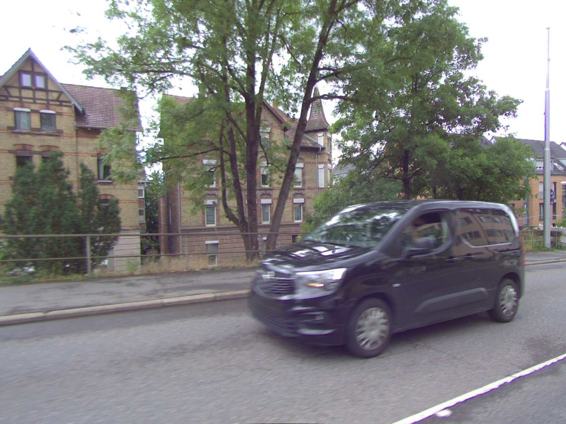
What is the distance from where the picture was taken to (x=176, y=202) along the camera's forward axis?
29361mm

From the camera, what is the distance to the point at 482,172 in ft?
51.8

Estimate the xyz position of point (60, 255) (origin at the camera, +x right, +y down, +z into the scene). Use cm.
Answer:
(-440, 84, 695)

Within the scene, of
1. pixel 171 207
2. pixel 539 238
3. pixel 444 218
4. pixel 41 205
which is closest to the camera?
pixel 444 218

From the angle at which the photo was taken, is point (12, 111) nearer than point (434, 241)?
No

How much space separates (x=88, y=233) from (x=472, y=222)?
7096 mm

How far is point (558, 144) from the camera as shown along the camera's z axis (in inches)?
2272

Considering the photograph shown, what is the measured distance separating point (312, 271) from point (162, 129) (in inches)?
313

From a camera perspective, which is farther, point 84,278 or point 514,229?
point 84,278

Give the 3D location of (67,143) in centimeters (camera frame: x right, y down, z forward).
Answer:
(-1506, -463, 2466)

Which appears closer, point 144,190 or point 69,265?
point 69,265

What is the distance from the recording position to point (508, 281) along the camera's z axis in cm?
527

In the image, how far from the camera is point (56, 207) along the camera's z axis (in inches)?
316

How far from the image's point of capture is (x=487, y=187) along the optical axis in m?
17.1

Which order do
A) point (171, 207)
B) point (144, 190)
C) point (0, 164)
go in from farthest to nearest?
point (144, 190)
point (171, 207)
point (0, 164)

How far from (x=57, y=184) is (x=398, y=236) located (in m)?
7.42

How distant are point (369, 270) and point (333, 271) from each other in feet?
1.33

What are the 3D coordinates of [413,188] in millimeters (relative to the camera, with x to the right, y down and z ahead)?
(7724, -1315, 20476)

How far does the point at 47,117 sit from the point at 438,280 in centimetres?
3224

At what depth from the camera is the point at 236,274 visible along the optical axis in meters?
8.03

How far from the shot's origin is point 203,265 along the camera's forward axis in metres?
8.51

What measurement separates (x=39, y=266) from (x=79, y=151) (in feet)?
68.2

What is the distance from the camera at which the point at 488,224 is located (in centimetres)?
580
